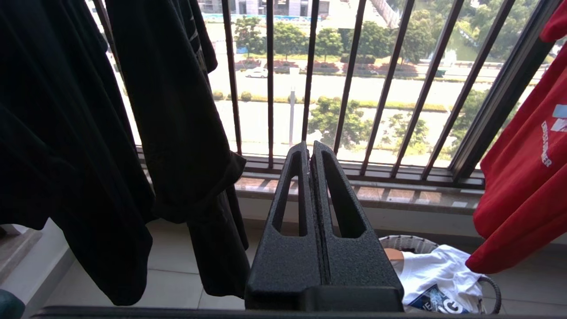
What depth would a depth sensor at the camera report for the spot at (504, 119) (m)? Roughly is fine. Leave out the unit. 0.98
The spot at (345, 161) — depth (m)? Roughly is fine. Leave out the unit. 1.21
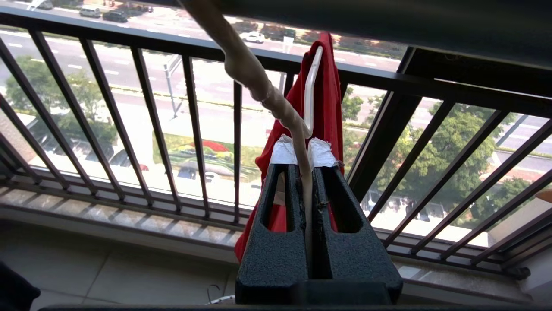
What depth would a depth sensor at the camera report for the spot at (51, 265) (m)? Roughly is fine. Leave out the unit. 1.29
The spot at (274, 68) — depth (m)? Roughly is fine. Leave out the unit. 0.64
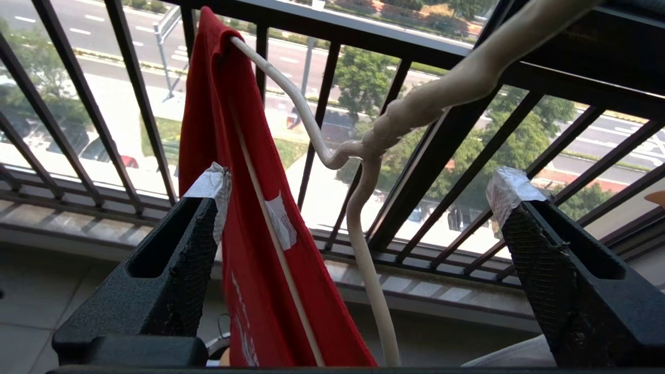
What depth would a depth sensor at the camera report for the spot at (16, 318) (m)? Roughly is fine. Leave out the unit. 1.14
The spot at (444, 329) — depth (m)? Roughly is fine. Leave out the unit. 1.33
